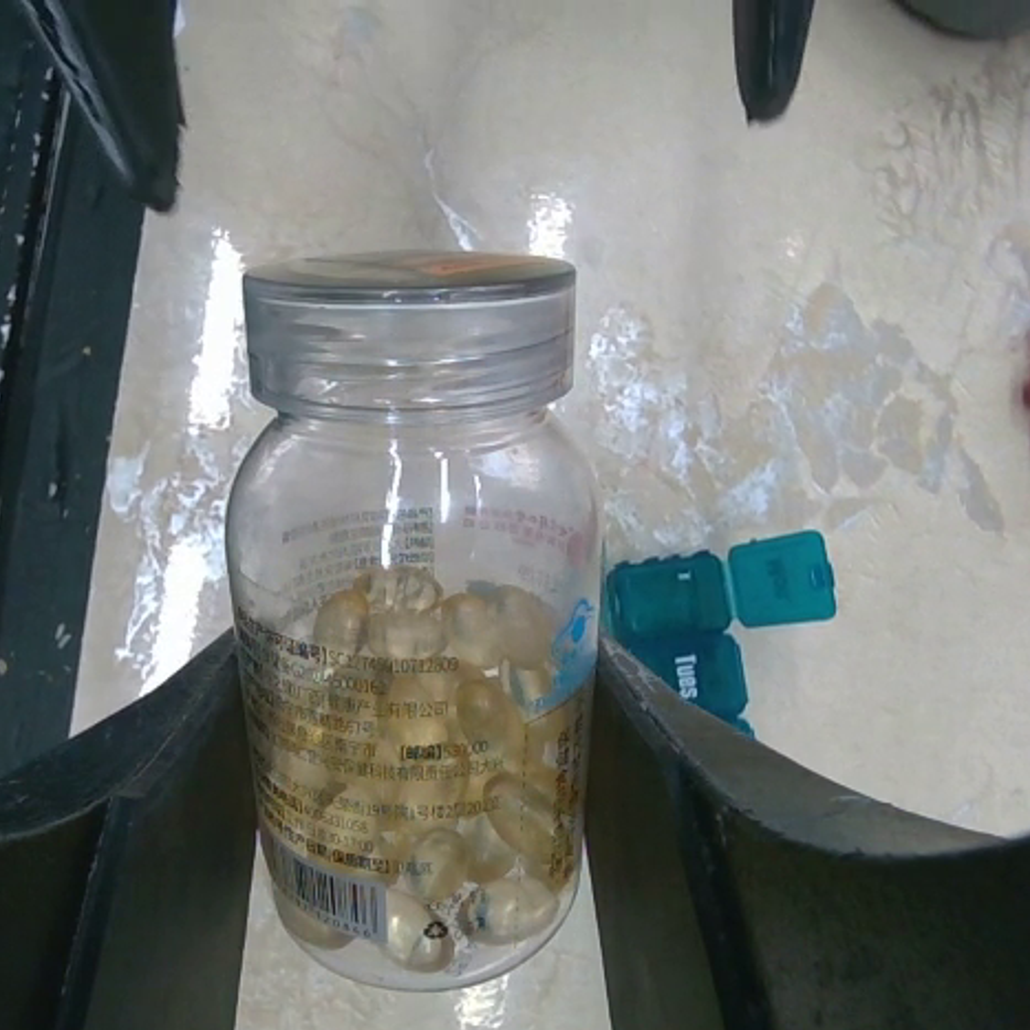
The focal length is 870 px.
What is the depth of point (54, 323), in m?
0.32
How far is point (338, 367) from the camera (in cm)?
9.3
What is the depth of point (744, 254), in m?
0.34
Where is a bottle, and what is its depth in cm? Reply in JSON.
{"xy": [417, 517], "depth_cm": 9.9}
